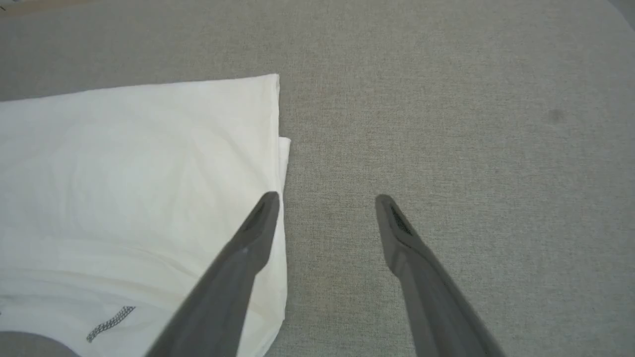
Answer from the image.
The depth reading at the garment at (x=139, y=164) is 20 centimetres.
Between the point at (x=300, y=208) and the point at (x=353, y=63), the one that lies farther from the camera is the point at (x=353, y=63).
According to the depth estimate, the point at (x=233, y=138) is 20 centimetres from the camera.
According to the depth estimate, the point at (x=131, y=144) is 21 centimetres from the camera.
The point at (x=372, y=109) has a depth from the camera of 21 centimetres.
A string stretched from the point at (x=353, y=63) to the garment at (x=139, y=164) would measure 20 centimetres.
